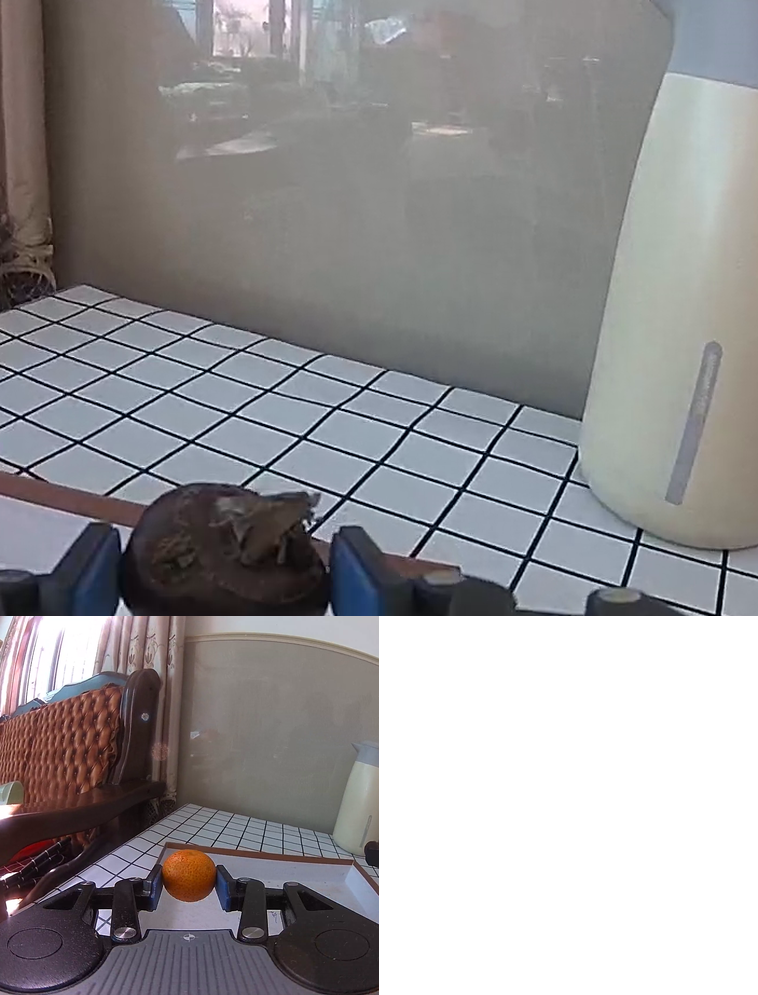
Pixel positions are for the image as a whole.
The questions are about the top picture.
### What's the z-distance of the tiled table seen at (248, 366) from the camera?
52.7 centimeters

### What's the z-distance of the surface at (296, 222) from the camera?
58.9 centimeters

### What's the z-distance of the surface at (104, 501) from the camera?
28.2 centimeters

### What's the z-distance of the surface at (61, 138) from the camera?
66.4 centimeters

